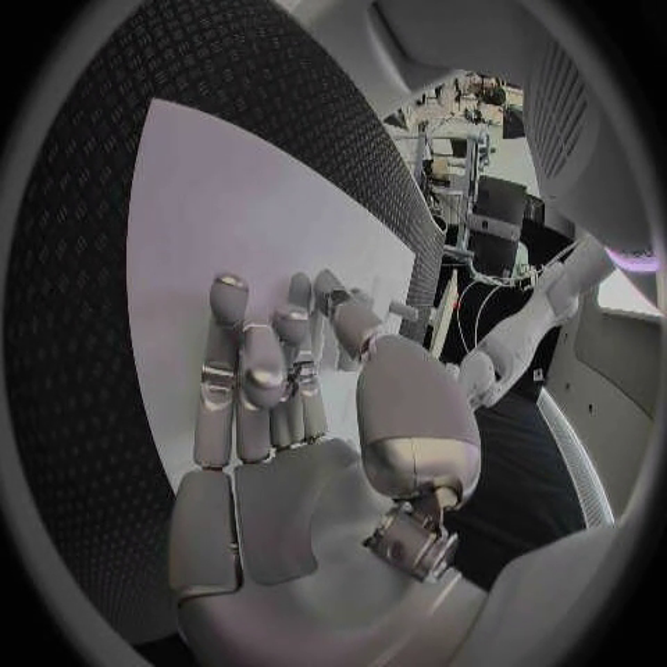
Checking the point at (x=186, y=468) against the point at (x=480, y=227), the one with less depth is the point at (x=186, y=468).
The point at (x=423, y=306) is farther from the camera than the point at (x=202, y=231) by 43 cm.
From the viewpoint of this photo, the point at (x=189, y=434) is 9 cm away.
Measured from the camera, the point at (x=384, y=309) is 26 cm away.
